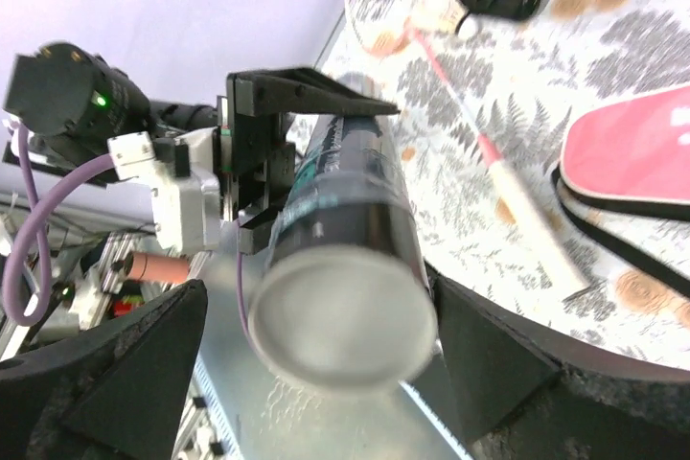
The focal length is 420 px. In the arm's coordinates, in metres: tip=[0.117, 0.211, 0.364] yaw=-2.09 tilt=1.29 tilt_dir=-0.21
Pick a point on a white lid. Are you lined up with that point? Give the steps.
White lid: pixel (343, 321)
Spot straight below the gripper: (318, 285)
Error right in the picture ≈ 0.007 m
Error up in the picture ≈ -0.013 m
Picture right, in the arm's axes = (cos(yaw), sin(yaw)) = (cos(-2.09), sin(-2.09)) = (-0.496, -0.868)
Picture up, in the arm's axes = (-sin(yaw), cos(yaw)) = (0.868, -0.496)
Move = error right × picture right + error up × picture up = 0.007 × (-0.496, -0.868) + (-0.013) × (0.868, -0.496) = (-0.015, 0.000) m
Target = tip + move = (0.117, 0.211) + (-0.015, 0.000) = (0.102, 0.211) m
Distance to move = √((-0.015)² + 0.000²) = 0.015 m
Lined up (within 0.02 m)? 0.015 < 0.02, so yes
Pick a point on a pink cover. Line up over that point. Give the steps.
Pink cover: pixel (643, 148)
Spot straight below the gripper: (318, 285)
Error right in the picture ≈ 0.067 m
Error up in the picture ≈ 0.156 m
Picture right, in the arm's axes = (cos(yaw), sin(yaw)) = (cos(-2.09), sin(-2.09)) = (-0.496, -0.868)
Picture up, in the arm's axes = (-sin(yaw), cos(yaw)) = (0.868, -0.496)
Move = error right × picture right + error up × picture up = 0.067 × (-0.496, -0.868) + 0.156 × (0.868, -0.496) = (0.102, -0.136) m
Target = tip + move = (0.117, 0.211) + (0.102, -0.136) = (0.219, 0.075) m
Distance to move = √(0.102² + (-0.136)²) = 0.170 m
Lined up before moving (within 0.02 m)? 0.170 ≥ 0.02, so no
